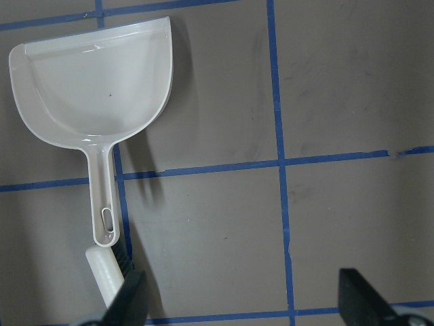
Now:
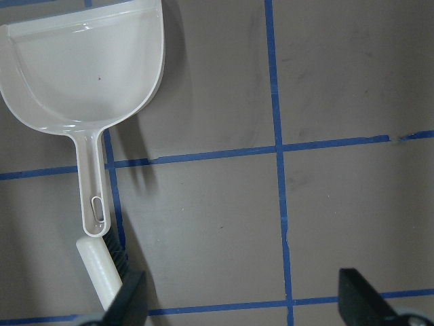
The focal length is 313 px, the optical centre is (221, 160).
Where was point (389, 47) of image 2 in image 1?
[387, 67]
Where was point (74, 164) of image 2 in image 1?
[85, 176]
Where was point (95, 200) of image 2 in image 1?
[105, 211]
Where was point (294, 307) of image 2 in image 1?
[296, 317]
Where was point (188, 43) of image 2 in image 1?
[195, 62]
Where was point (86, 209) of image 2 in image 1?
[96, 220]
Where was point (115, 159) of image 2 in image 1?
[124, 172]
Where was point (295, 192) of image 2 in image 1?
[297, 205]
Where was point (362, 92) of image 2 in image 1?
[361, 109]
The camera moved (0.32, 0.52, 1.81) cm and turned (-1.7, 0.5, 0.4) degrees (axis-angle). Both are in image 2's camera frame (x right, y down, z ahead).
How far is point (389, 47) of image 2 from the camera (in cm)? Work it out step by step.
Match in image 1: (387, 67)
Lens distortion: small
Without the rotation = (387, 67) rotated by (1.7, -0.5, -0.4) degrees = (384, 56)
Parallax in y = 56 - 47 = 9 px, too small to triangulate
Depth ≈ 41.8 cm
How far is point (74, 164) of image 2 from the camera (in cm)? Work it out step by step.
Match in image 1: (85, 176)
Lens distortion: small
Without the rotation = (85, 176) rotated by (1.7, -0.5, -0.4) degrees = (82, 168)
Parallax in x = 82 - 74 = 8 px, too small to triangulate
Depth ≈ 46.1 cm
